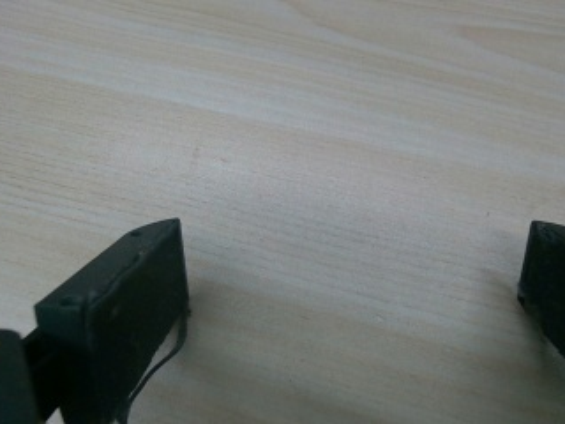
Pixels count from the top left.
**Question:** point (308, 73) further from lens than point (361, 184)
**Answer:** Yes.

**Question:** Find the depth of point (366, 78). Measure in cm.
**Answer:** 14.1 cm.

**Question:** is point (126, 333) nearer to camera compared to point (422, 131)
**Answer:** Yes.

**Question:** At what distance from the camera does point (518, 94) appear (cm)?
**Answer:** 13.3 cm.

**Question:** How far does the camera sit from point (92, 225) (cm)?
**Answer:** 12.0 cm.

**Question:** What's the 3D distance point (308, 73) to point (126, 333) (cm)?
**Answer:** 11.1 cm.

